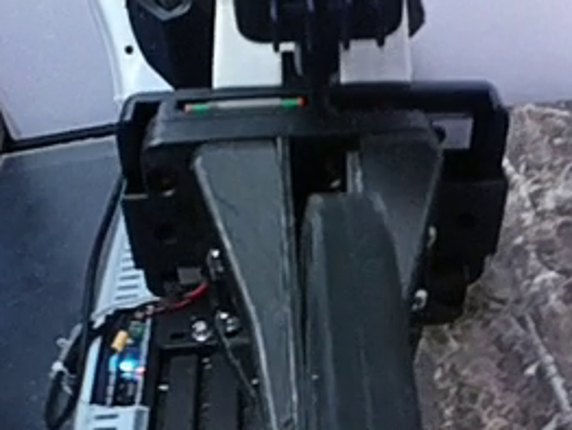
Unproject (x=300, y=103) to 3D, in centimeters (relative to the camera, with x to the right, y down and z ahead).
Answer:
(0.3, -2.8, 18.6)

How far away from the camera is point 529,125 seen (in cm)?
66.1

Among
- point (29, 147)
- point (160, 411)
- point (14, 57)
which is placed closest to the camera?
point (160, 411)

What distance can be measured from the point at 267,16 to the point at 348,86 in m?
0.040

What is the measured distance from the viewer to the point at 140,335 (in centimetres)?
53.1

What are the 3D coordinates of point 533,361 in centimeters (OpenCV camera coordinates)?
(16.1, 9.5, 46.3)

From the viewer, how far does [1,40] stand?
2.259 ft

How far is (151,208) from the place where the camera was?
203 millimetres

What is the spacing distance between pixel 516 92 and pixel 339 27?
2.080 ft

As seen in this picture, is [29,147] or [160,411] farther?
[29,147]

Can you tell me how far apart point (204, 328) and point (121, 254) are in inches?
4.76

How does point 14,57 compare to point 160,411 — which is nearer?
point 160,411

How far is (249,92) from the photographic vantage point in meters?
0.190

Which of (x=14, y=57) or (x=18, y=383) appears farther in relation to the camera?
(x=14, y=57)

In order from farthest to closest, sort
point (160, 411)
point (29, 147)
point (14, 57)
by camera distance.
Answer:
point (29, 147) → point (14, 57) → point (160, 411)

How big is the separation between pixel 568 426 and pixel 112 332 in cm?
32.4

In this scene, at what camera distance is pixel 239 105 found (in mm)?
185

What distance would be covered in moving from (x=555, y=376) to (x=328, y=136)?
34.3cm

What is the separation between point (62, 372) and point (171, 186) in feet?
1.196

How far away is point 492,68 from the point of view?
724 millimetres

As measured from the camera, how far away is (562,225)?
554mm

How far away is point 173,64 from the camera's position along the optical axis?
11.74 inches

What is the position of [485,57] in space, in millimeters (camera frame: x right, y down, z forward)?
(197, -157, 716)
